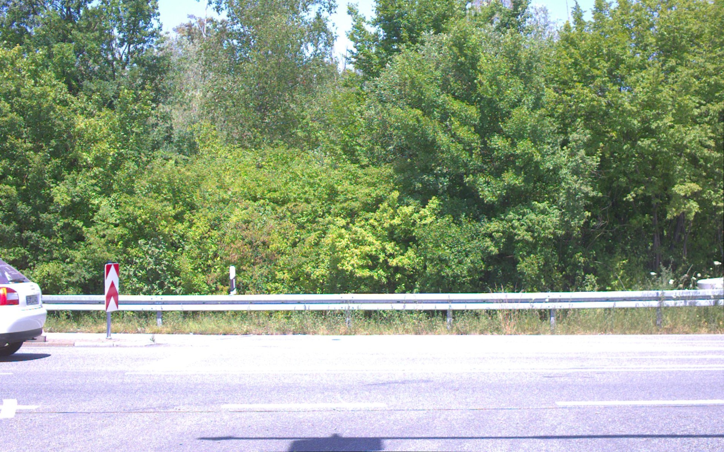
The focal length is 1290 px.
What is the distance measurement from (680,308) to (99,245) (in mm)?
12719

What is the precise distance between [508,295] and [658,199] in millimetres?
7385

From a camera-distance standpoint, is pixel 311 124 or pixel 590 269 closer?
pixel 590 269

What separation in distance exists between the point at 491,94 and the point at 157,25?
34.2 ft

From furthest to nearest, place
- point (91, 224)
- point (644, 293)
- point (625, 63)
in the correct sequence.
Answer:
point (91, 224), point (625, 63), point (644, 293)

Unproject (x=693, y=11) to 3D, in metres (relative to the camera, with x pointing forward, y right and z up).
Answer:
(27.45, 7.09, 4.44)

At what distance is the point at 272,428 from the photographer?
9930 mm

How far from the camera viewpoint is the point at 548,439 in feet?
30.7

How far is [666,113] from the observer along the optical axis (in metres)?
27.0

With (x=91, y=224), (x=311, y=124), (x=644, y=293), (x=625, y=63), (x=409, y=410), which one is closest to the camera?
(x=409, y=410)

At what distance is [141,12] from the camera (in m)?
32.9

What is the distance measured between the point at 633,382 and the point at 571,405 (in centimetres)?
257

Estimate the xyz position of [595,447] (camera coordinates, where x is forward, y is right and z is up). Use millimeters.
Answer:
(8882, 1621, -1546)

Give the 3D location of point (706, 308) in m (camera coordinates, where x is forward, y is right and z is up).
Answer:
(24.65, 6.62, -1.66)

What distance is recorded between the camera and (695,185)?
26.2 m

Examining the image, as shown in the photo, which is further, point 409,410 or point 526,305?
point 526,305

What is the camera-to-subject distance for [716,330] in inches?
957

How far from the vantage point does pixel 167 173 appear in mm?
30039

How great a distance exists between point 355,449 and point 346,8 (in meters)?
30.9

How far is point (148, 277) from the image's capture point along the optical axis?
28271 mm

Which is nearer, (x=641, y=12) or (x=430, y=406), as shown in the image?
(x=430, y=406)

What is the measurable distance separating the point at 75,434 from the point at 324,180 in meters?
21.0

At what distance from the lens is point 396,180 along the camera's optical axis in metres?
28.0
